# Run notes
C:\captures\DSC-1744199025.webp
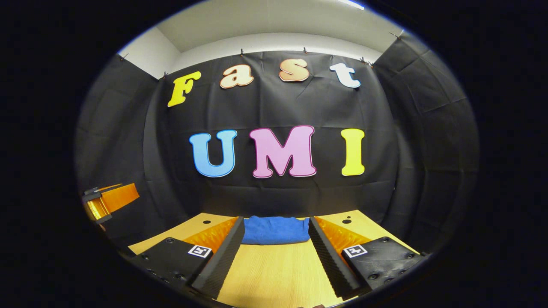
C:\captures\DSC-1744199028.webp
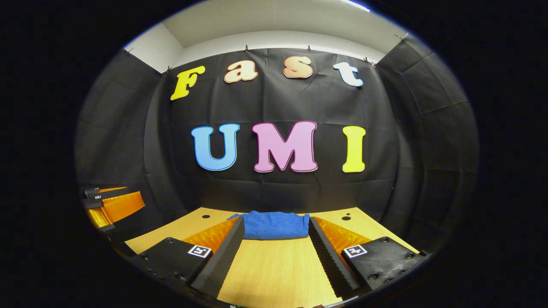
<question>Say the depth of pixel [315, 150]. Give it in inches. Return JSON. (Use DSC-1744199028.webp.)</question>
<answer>{"estimate_in": 28.3}</answer>
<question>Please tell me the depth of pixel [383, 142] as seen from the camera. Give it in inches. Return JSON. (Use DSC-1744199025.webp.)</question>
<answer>{"estimate_in": 26.5}</answer>
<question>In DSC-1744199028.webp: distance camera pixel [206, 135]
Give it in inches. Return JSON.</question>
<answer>{"estimate_in": 29.4}</answer>
